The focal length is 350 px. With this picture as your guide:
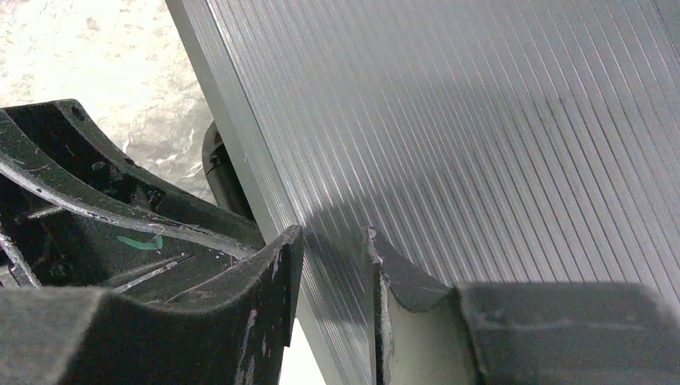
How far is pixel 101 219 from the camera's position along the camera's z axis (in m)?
0.130

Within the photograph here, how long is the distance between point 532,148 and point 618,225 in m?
0.047

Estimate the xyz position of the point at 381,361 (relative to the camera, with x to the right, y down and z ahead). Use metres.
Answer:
(0.010, 0.047, 0.096)

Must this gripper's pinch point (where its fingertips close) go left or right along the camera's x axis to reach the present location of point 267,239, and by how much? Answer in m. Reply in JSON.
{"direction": "left", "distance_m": 0.031}

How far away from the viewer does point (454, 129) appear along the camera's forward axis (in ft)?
0.479

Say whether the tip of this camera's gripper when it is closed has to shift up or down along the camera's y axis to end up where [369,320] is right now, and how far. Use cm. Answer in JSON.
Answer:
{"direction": "down", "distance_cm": 3.8}

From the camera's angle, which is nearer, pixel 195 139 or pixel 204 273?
pixel 204 273

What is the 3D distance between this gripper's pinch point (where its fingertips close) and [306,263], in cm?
2.0

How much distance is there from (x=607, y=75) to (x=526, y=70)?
3.1 centimetres

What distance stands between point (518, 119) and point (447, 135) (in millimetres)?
29

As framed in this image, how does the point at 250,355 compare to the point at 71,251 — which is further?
the point at 71,251

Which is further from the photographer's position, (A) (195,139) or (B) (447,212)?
(A) (195,139)

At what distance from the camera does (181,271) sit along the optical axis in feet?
0.500

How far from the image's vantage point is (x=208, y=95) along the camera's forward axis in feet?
0.536

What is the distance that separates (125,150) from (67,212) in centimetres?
16.2

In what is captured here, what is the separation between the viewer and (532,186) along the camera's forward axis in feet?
0.469

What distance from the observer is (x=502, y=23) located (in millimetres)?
140

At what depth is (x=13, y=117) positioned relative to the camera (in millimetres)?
145

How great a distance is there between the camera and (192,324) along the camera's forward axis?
5.0cm

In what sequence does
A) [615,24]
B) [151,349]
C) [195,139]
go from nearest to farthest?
[151,349] → [615,24] → [195,139]

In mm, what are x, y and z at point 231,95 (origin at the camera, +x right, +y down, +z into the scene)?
(-52, -43, 157)

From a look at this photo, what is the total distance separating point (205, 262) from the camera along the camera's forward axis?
0.155m

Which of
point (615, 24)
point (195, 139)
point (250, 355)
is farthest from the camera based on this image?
point (195, 139)

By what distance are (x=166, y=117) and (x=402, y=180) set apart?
208mm

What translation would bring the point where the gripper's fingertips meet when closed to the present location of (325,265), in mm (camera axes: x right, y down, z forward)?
(-3, 15, 6)

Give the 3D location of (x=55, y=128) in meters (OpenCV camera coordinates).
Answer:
(-0.130, -0.028, 0.154)

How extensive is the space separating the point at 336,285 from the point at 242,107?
0.090 meters
